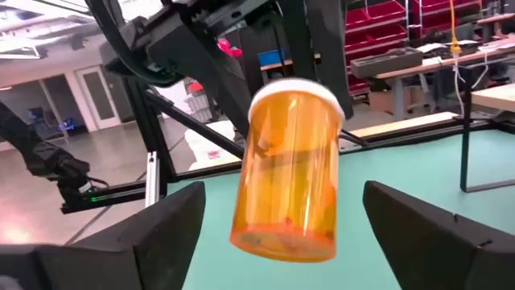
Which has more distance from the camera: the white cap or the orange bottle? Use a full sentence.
As for the orange bottle and the white cap, the farther away is the white cap.
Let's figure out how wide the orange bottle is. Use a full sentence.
The orange bottle measures 0.040 meters across.
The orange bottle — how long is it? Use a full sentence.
Judging from the image, the orange bottle is about 0.078 meters long.
